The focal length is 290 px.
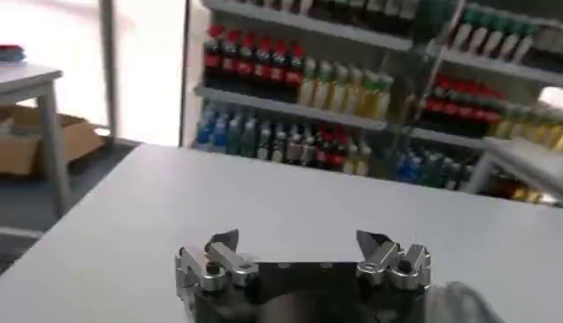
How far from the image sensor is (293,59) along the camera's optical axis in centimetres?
125.5

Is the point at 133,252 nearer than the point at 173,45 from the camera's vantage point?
Yes

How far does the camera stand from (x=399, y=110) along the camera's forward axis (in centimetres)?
127.7

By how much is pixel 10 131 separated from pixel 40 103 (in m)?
1.219

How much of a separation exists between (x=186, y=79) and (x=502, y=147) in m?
1.304

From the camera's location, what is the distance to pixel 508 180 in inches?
59.45

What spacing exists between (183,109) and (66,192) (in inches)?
20.55

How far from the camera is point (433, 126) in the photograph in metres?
1.380

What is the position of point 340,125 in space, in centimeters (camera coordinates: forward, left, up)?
(154.4, -31.1, 21.4)

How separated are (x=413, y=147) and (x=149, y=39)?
5.455ft

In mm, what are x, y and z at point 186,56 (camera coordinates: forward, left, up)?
(1122, 374, 422)

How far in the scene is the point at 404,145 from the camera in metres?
1.277

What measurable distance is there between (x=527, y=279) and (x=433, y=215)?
6.09 inches

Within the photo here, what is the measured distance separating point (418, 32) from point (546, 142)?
0.889 meters

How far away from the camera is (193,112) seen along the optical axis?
1.337 metres

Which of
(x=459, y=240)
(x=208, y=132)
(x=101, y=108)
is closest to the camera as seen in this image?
(x=459, y=240)

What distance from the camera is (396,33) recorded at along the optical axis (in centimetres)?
127.3

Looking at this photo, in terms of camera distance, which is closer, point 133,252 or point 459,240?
point 133,252

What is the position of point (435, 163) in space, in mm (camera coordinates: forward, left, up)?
(1449, -770, 8)

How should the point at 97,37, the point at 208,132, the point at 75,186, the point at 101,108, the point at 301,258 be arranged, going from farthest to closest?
1. the point at 101,108
2. the point at 97,37
3. the point at 75,186
4. the point at 208,132
5. the point at 301,258

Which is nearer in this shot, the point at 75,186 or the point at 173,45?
the point at 75,186

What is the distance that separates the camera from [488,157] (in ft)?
4.089

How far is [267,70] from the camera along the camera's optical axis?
124.8cm
